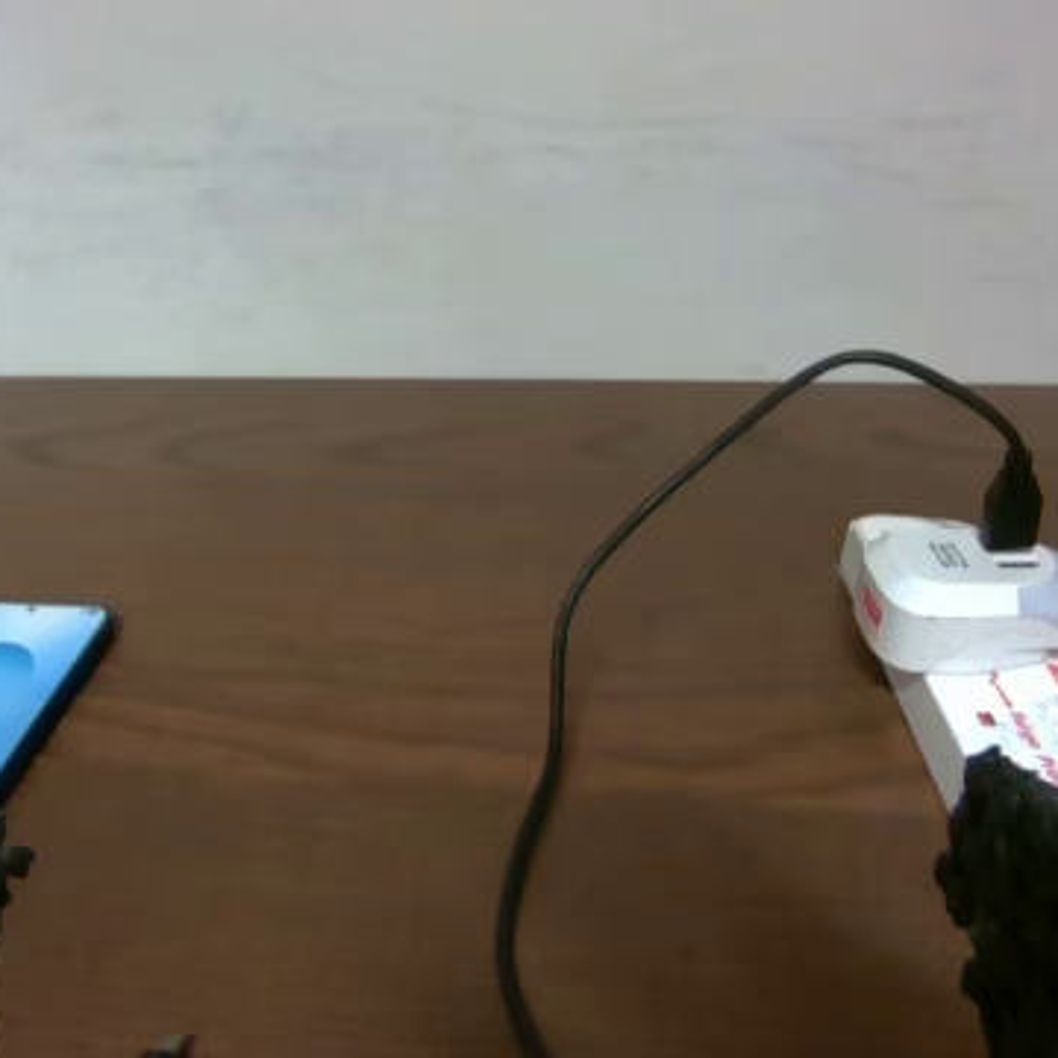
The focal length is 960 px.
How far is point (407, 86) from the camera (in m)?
0.54
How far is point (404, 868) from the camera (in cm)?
29.6
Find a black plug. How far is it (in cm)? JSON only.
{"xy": [1012, 504], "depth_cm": 32.6}
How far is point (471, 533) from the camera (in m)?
0.46
